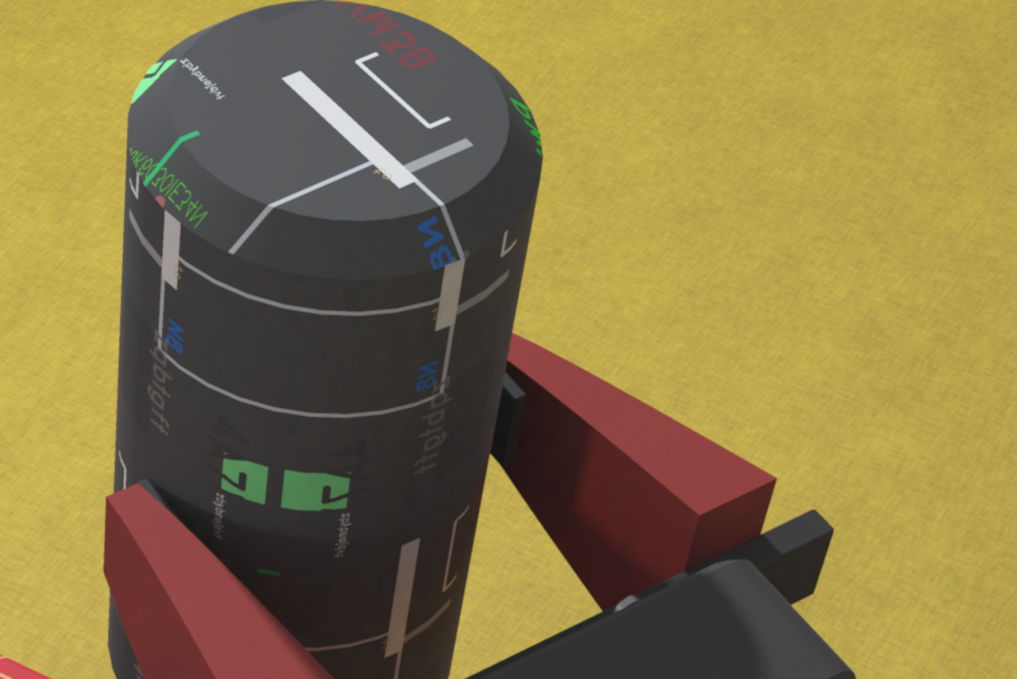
How far apart are the point at (x=508, y=576) and the point at (x=673, y=380) in real space, point to point?
A) 0.43 metres B) 0.22 metres C) 1.60 metres D) 0.83 metres
B) 0.22 metres

I need the actual distance from the point at (x=423, y=195) to the point at (x=403, y=58), not the on-screen one.
A) 0.03 metres B) 0.05 metres C) 0.09 metres D) 0.14 metres
A) 0.03 metres

depth from camera for the point at (x=445, y=339)
A) 0.40 metres B) 0.84 metres
A) 0.40 metres

How far away does the point at (x=403, y=58) sit from the point where this was shot?
A) 0.22 metres B) 0.41 metres
B) 0.41 metres

which is deeper the point at (x=673, y=380) or the point at (x=423, y=195)
A) the point at (x=423, y=195) B) the point at (x=673, y=380)
B) the point at (x=673, y=380)

How far does the point at (x=452, y=648) sit from the point at (x=445, y=339)?
A) 0.22 metres B) 0.14 metres C) 0.10 metres D) 0.32 metres
C) 0.10 metres

camera distance: the point at (x=397, y=354) less than the point at (x=452, y=648)?
A) Yes B) No
A) Yes

